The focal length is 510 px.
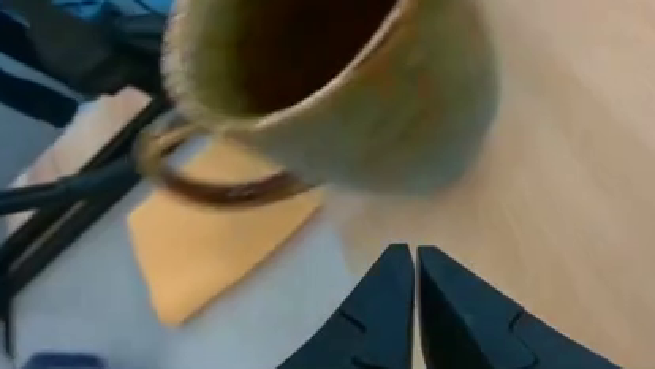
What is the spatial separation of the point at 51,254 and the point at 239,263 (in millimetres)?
321

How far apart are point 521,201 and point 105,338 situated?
49.3 cm

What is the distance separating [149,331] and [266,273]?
148 mm

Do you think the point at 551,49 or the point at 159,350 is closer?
the point at 551,49

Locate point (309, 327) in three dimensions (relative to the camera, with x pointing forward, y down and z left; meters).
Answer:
(0.424, 0.116, 0.014)

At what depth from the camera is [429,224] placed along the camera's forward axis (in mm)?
227

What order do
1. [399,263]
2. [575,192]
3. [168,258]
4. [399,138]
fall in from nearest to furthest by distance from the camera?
[399,263], [399,138], [575,192], [168,258]

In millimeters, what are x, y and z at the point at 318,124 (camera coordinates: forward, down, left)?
(154, -18, 2)

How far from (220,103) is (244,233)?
1.018 ft

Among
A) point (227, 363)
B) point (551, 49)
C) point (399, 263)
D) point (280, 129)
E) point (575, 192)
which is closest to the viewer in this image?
point (399, 263)

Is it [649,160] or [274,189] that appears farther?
[274,189]

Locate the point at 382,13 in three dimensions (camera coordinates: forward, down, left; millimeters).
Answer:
(204, -68, -22)

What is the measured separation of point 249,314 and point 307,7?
0.323 m

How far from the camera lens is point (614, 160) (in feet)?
0.621

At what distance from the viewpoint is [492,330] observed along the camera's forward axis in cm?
6.8

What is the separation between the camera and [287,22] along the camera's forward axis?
203 mm

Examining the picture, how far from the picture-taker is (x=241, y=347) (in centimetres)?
45.5

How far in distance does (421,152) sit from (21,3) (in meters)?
0.402

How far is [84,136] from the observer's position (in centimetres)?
70.8

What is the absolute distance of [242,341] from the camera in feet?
1.499

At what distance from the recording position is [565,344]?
64mm

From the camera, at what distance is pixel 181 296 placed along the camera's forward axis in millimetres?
480

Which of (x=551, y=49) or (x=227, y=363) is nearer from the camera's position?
(x=551, y=49)
